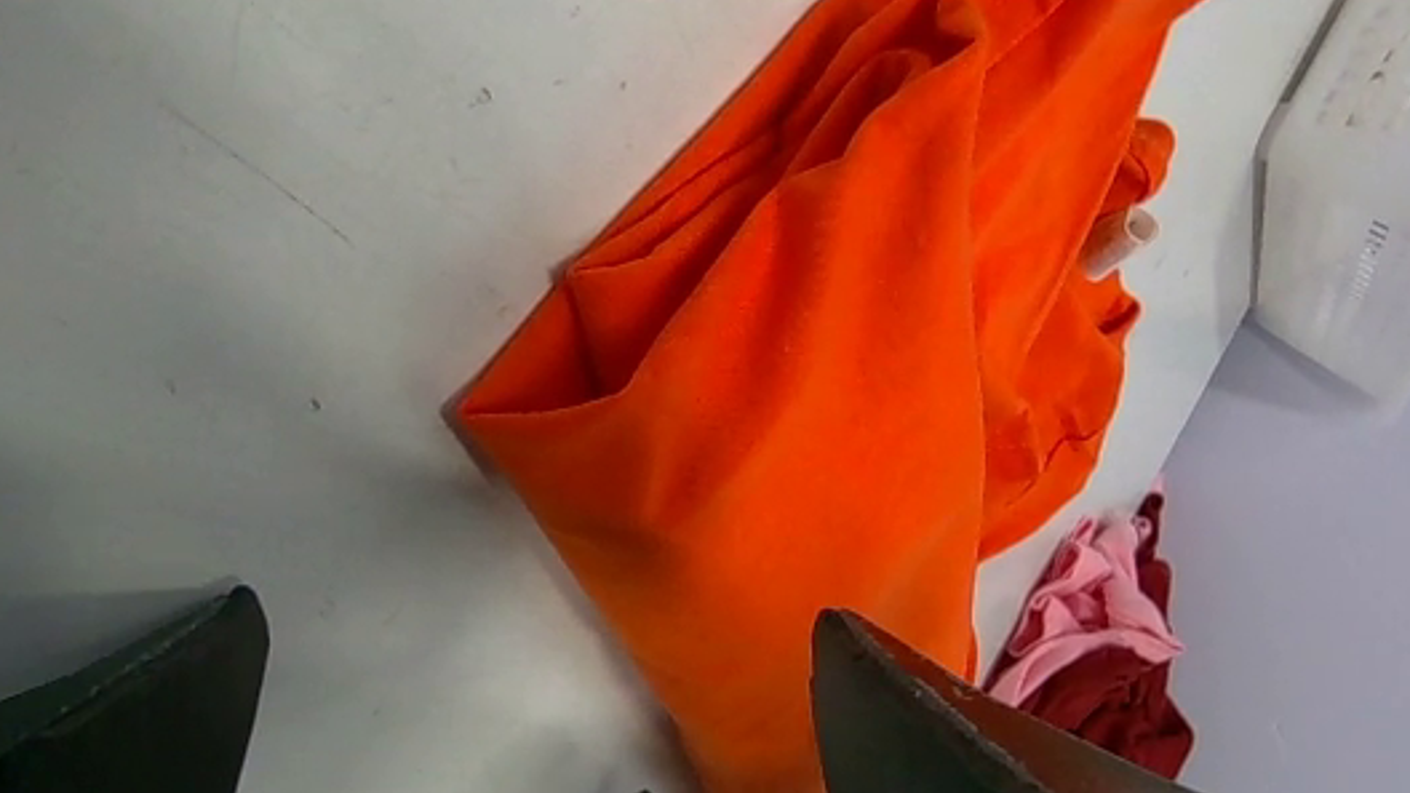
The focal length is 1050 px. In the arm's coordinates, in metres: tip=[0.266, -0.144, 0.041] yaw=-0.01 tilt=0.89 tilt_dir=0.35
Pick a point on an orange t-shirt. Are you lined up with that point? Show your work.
Orange t-shirt: pixel (826, 372)
Spot straight below the gripper: (390, 536)
Offset right in the image ≈ 0.069 m
Offset up in the image ≈ 0.015 m
Image right, in the arm's axes = (cos(yaw), sin(yaw)) = (cos(-0.01), sin(-0.01)) = (1.000, -0.010)
Image up, in the arm's axes = (-sin(yaw), cos(yaw)) = (0.010, 1.000)
Move = offset right · image right + offset up · image up = 0.069 · (1.000, -0.010) + 0.015 · (0.010, 1.000) = (0.069, 0.014) m
Target = tip + move = (0.266, -0.144) + (0.069, 0.014) = (0.335, -0.130) m
Distance to move = √(0.069² + 0.014²) = 0.070 m
Lined up (within 0.02 m)? 0.070 ≥ 0.02, so no
